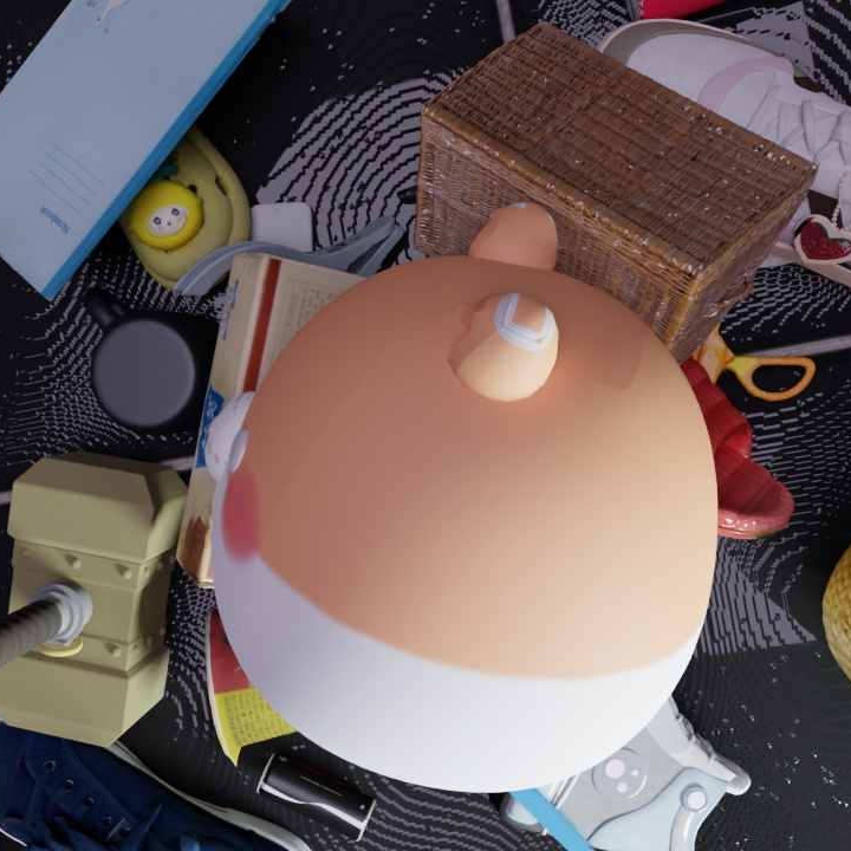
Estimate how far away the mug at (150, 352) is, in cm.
74.7
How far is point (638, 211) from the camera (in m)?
0.570
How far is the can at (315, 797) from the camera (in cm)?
77.6
